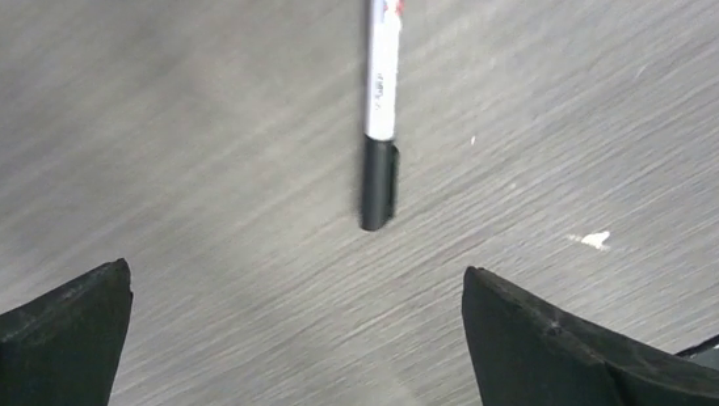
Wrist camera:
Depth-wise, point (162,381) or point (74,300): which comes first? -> point (74,300)
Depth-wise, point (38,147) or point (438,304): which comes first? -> point (38,147)
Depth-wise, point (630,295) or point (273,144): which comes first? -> point (273,144)
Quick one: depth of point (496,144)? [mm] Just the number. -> 238
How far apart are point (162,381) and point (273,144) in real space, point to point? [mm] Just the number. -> 146
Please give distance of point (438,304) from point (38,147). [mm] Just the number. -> 191
